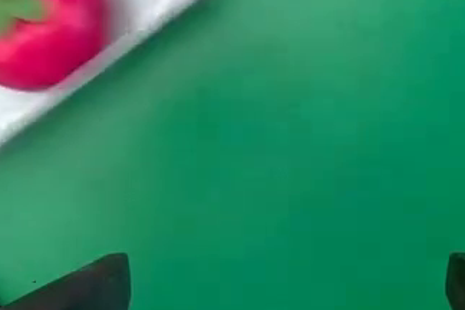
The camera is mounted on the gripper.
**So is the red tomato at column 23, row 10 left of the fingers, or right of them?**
left

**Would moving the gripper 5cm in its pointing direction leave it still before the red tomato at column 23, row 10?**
yes

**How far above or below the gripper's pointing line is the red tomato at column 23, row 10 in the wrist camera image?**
6.3cm up

